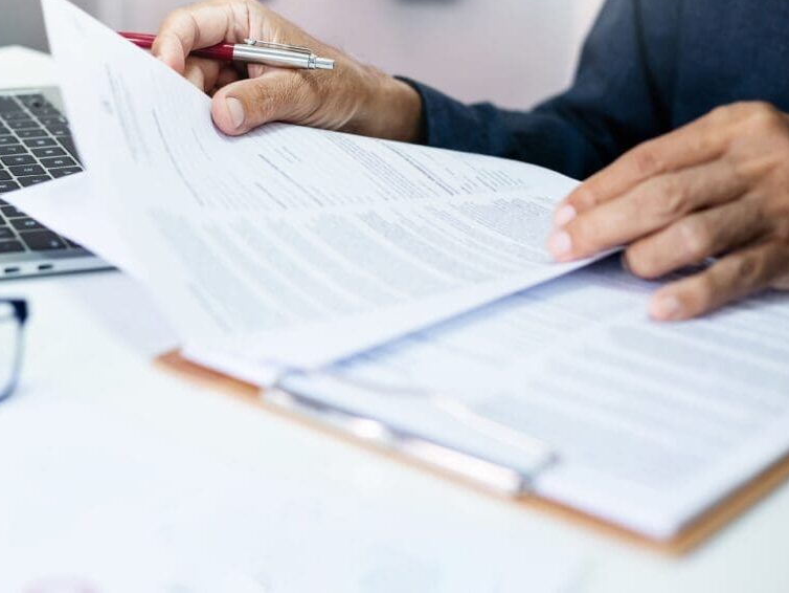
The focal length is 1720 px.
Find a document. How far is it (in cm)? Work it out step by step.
Position in the image: (287, 214)
Endpoints: (77, 143), (571, 268)
Apparent size = √((571 - 77)² + (268 - 143)²) = 510 px
True size ≈ 22.9 cm
Depth = focal length · true size / apparent size = 1720 · 22.9 / 510 = 77.2 cm
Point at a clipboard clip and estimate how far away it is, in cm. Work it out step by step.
Position in the image: (418, 442)
Endpoints: (265, 390), (543, 469)
Apparent size = √((543 - 265)² + (469 - 390)²) = 289 px
True size ≈ 10.9 cm
Depth = focal length · true size / apparent size = 1720 · 10.9 / 289 = 64.9 cm
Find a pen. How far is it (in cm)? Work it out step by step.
Position in the image: (249, 52)
Endpoints: (119, 34), (335, 63)
Apparent size = √((335 - 119)² + (63 - 34)²) = 218 px
True size ≈ 11.9 cm
Depth = focal length · true size / apparent size = 1720 · 11.9 / 218 = 93.9 cm
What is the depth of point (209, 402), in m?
0.685
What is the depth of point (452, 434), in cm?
64.4
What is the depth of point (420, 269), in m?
0.752
